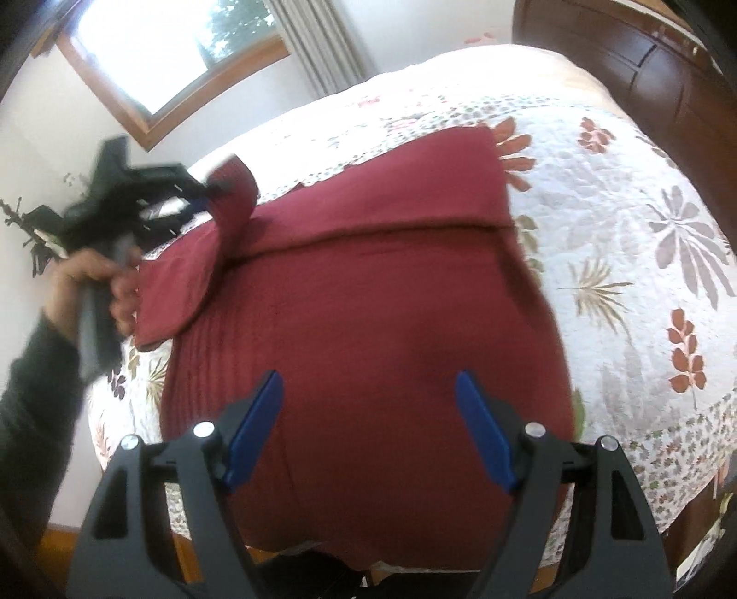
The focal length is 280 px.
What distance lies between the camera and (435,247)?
26.5 cm

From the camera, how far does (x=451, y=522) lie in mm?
194

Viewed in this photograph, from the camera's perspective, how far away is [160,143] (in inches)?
60.73

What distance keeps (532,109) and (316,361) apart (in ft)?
1.63

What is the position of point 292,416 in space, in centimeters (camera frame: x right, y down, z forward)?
(-7.0, 10.2, 23.5)

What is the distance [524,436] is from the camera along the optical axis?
0.07 metres

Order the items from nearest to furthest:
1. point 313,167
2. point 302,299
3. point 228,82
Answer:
1. point 302,299
2. point 313,167
3. point 228,82

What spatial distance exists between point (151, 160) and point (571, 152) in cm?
273.6

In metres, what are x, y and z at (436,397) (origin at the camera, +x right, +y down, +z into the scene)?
(0.054, 0.077, 0.218)

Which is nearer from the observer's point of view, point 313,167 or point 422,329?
point 422,329

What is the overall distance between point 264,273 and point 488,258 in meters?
0.24

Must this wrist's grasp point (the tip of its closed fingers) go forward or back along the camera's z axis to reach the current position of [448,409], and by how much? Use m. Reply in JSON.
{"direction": "forward", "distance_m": 0.085}

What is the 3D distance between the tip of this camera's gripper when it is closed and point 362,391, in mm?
108

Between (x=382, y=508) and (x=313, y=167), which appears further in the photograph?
(x=313, y=167)

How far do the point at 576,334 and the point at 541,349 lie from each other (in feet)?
0.29

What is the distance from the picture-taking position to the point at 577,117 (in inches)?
11.61

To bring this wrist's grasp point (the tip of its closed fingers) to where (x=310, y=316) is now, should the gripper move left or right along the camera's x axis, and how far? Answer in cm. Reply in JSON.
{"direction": "left", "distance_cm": 5.8}

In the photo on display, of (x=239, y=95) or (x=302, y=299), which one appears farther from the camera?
(x=239, y=95)

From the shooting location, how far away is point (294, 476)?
0.22 m

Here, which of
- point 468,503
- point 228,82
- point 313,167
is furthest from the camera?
point 228,82

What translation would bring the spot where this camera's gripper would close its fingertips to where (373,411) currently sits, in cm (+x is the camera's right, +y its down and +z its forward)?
(0.1, 5.3, 9.4)

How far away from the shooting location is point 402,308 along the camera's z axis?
24.8cm

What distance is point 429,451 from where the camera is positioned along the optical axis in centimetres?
20.6

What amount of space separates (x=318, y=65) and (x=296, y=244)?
1.73m

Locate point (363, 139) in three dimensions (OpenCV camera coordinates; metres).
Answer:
(-0.023, -0.502, 0.767)

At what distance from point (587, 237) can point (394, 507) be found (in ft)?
1.23

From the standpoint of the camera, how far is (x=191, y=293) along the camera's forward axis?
1.162ft
